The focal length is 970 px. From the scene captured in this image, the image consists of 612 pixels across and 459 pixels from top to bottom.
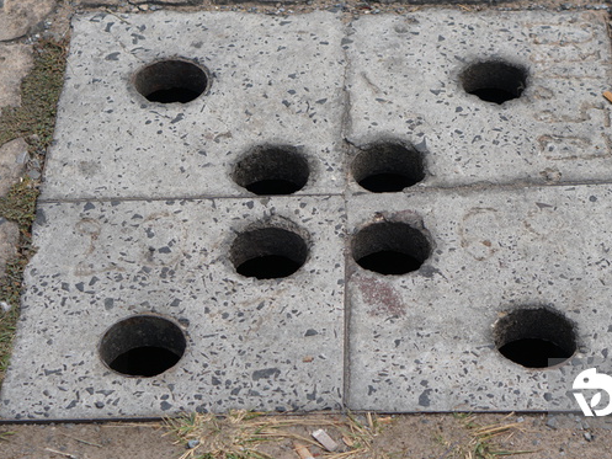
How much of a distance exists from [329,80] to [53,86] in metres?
1.00

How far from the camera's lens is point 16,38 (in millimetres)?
3730

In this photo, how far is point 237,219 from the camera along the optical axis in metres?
3.01

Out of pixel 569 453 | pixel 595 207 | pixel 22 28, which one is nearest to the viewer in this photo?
pixel 569 453

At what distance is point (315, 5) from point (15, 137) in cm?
122

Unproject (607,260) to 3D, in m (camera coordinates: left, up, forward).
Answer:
(-0.89, -0.09, 2.85)

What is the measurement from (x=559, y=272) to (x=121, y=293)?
1.29 m

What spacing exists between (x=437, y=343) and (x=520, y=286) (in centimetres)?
32

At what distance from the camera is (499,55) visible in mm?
3441

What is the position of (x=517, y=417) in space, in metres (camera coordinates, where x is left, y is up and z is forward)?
(-0.56, -0.50, 2.57)

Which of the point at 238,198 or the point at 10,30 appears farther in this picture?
the point at 10,30

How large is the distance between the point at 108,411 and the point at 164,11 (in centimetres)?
172

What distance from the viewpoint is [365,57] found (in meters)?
3.47

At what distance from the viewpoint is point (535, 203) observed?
2.99 m

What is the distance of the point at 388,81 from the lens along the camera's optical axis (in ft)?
11.1

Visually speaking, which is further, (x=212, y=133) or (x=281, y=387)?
(x=212, y=133)

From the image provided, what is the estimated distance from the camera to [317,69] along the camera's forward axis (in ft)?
11.3

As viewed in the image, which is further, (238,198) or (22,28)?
(22,28)

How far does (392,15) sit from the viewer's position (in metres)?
3.65

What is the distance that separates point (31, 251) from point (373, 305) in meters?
1.07

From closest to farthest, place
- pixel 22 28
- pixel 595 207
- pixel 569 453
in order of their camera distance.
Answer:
pixel 569 453, pixel 595 207, pixel 22 28

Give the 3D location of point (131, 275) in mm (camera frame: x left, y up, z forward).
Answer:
(520, -135, 2928)

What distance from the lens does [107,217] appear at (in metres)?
3.07
